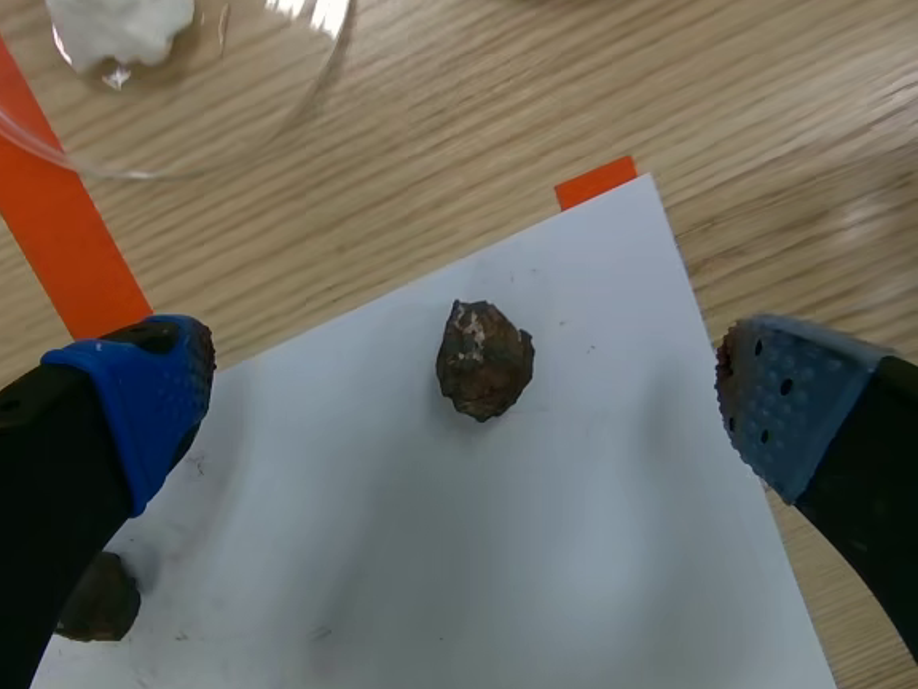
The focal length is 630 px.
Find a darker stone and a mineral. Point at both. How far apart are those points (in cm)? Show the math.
Darker stone: pixel (98, 598), depth ~ 14.7 cm
Mineral: pixel (483, 361), depth ~ 13.0 cm
Gap in the image plane ~ 10.5 cm
Depth gap = 14.7 - 13.0 = 1.7 cm
Total distance = sqrt(gap in the image plane**2 + depth gap**2) = sqrt(10.5**2 + 1.7**2) = 10.6 cm
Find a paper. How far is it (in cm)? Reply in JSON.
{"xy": [568, 592], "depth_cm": 16.4}
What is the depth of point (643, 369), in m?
0.152
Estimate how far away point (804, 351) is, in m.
0.088
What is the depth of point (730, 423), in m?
0.108
